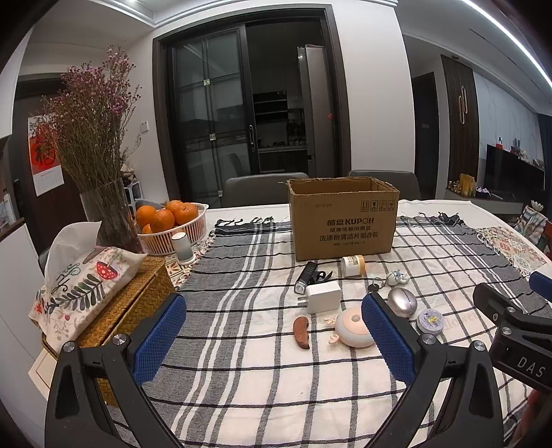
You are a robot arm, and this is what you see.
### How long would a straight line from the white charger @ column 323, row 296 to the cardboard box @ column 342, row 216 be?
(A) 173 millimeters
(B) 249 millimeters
A

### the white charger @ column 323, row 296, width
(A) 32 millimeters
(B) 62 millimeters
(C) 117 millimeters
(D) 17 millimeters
B

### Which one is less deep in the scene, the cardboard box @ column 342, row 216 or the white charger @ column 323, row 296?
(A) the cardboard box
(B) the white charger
B

